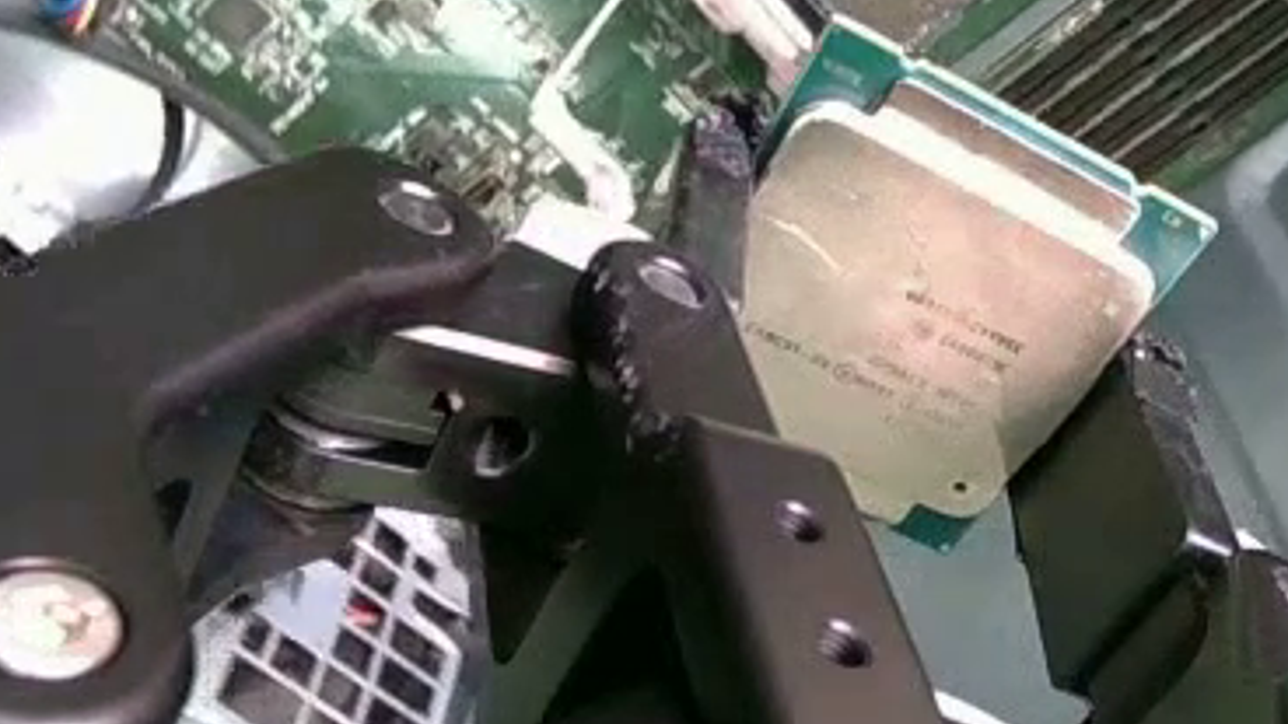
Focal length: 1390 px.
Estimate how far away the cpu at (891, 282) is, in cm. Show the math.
Physical size ≈ 4.2 cm
Endpoints: (750, 204), (1087, 391)
Size in the image = sqrt((1087 - 750)^2 + (391 - 204)^2) = 385 px
Depth = focal length * physical size / size in the image = 1390 * 4.2 / 385 = 15.2 cm
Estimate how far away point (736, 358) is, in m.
0.11
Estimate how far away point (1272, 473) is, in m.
0.24
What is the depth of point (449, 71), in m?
0.29
